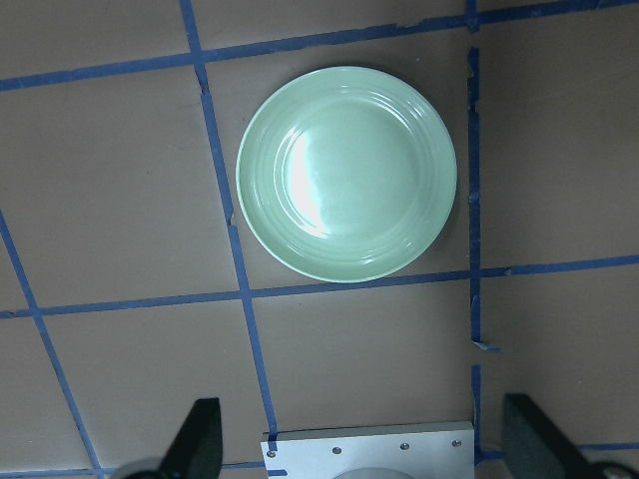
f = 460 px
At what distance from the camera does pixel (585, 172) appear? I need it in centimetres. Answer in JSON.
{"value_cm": 42.3}

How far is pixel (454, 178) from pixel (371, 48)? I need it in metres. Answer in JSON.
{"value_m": 0.135}

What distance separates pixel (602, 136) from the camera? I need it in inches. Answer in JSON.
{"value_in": 16.2}

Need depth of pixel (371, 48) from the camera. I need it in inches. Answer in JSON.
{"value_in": 15.5}

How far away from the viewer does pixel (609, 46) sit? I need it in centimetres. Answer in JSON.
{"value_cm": 38.4}

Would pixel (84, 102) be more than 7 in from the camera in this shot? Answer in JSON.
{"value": true}

